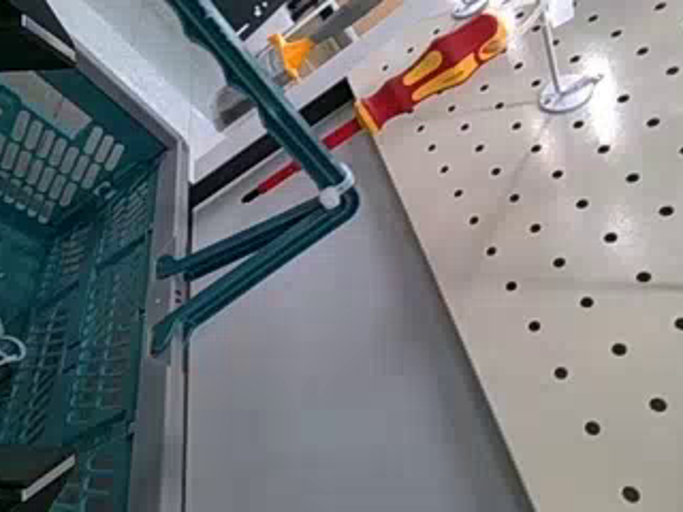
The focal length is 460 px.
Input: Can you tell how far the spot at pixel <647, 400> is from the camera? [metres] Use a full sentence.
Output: From the viewpoint of this photo, the spot at pixel <647, 400> is 0.216 metres away.
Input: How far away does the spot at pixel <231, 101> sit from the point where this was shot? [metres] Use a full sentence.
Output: The estimated depth of the spot at pixel <231, 101> from the camera is 0.452 metres.
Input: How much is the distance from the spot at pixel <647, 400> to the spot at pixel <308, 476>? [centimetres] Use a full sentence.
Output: In the real scene, the spot at pixel <647, 400> and the spot at pixel <308, 476> are separated by 20.8 centimetres, point to point.
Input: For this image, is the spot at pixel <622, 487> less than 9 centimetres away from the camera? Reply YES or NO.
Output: NO
